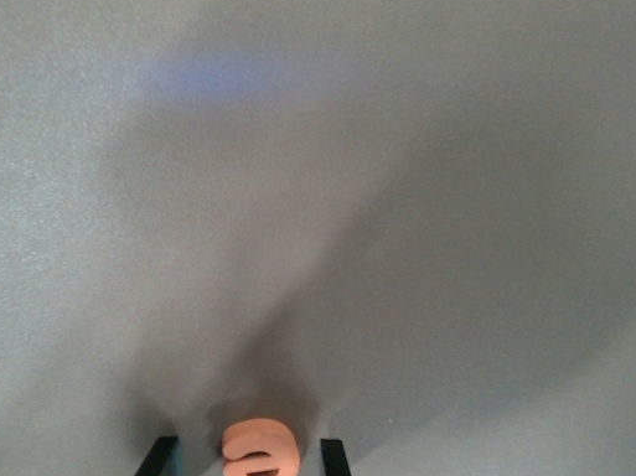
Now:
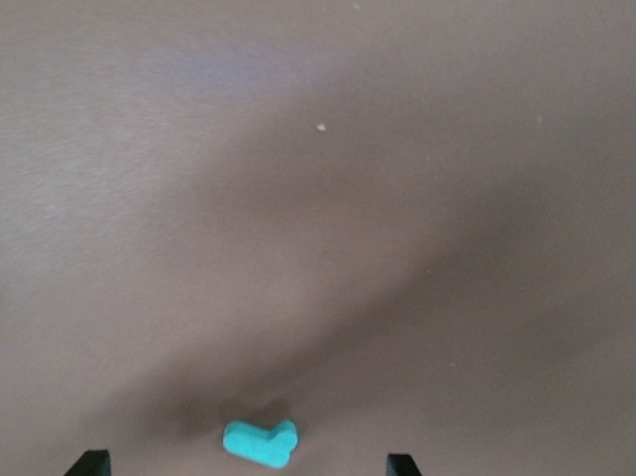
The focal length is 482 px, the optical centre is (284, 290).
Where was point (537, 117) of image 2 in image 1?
out of view
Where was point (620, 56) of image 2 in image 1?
out of view
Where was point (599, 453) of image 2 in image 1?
[347, 270]
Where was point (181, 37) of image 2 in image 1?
out of view
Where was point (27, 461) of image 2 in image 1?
out of view
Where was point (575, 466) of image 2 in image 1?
[325, 298]
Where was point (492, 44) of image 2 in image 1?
out of view
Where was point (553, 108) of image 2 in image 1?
out of view
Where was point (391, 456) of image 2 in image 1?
on the gripper
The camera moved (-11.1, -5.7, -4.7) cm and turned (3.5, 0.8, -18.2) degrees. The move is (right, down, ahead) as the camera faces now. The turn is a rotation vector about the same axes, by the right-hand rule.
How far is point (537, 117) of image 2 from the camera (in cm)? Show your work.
Match in image 1: out of view, so can't triangulate
Depth by eye ~ 15.9 cm
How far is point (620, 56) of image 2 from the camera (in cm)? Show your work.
Match in image 1: out of view, so can't triangulate
Depth by eye ~ 15.6 cm
